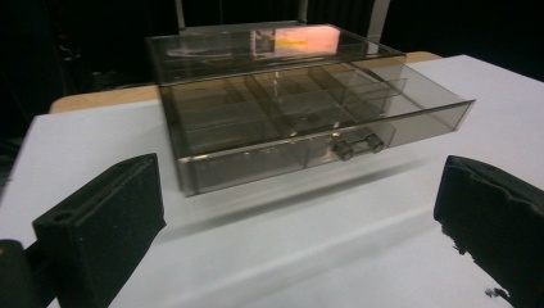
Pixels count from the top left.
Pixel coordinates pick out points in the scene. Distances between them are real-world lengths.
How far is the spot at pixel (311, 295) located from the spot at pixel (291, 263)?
about 26 millimetres
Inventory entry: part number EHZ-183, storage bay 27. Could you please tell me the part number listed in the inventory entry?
EHZ-183
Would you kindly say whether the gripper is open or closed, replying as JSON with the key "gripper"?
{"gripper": "open"}
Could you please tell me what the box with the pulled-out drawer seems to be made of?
Clear, smoky-tinted plastic
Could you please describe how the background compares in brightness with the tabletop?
The background is very dark, while the white tabletop is much brighter.
